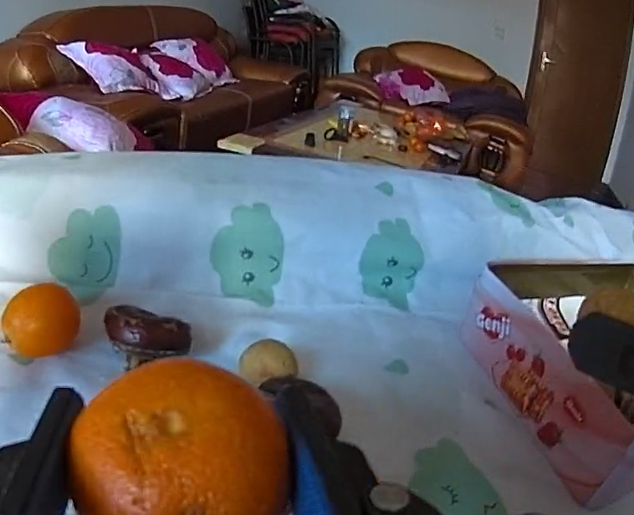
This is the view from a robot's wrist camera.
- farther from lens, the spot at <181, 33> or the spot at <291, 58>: the spot at <291, 58>
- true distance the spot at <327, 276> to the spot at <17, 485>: 261 millimeters
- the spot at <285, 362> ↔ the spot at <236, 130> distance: 2621 millimeters
